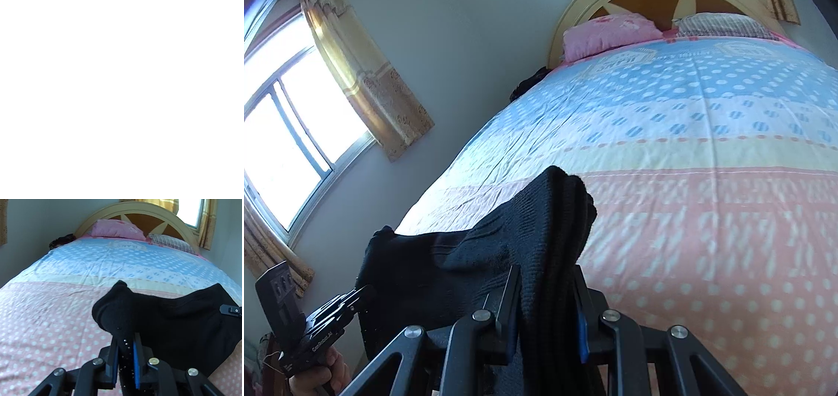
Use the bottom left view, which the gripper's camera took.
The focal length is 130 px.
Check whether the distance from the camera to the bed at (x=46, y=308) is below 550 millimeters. yep
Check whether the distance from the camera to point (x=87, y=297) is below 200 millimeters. nope
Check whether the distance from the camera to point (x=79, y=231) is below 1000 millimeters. nope
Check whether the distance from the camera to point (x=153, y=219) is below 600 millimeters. nope
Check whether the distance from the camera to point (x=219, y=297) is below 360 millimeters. yep
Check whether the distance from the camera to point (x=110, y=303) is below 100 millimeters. nope
